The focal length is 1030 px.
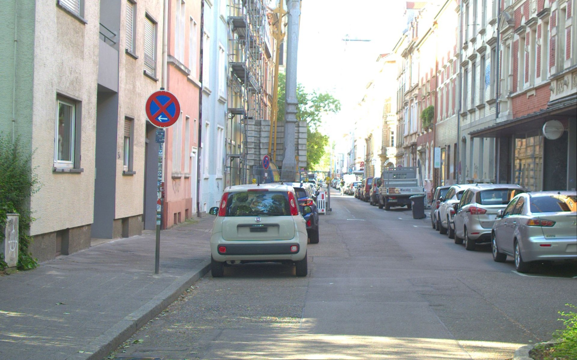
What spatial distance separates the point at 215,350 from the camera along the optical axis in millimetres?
9670

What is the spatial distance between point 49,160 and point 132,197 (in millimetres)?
7264

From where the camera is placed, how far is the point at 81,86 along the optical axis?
726 inches

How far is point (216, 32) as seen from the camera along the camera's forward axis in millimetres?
39691

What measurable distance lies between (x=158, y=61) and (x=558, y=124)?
1157 cm

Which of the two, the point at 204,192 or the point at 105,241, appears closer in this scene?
the point at 105,241

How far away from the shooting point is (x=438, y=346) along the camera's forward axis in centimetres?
998

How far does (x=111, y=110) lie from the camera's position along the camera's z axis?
74.5ft

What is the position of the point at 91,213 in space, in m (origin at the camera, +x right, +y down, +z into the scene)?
(-3.69, 0.69, 19.46)

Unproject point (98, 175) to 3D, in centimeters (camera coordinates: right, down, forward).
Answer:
(-364, -1, 1992)

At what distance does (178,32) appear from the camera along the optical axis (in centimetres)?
2921

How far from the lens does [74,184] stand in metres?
18.0

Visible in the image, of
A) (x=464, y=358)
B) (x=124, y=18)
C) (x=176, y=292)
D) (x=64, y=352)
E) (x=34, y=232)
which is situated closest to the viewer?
(x=64, y=352)

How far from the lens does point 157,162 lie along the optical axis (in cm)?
2882

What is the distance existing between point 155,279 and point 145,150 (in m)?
10.5

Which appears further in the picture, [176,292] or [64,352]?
[176,292]

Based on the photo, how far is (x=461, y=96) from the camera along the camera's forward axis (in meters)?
60.7

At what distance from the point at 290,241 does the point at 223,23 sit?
26.3m

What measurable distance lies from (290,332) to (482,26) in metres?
43.0

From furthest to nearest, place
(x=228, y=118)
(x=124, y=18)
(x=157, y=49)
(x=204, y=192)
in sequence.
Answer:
(x=228, y=118) → (x=204, y=192) → (x=157, y=49) → (x=124, y=18)

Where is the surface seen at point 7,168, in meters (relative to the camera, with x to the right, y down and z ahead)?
(-3.97, -0.11, 14.67)

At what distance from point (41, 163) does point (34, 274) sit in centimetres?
209

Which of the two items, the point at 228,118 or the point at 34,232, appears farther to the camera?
the point at 228,118
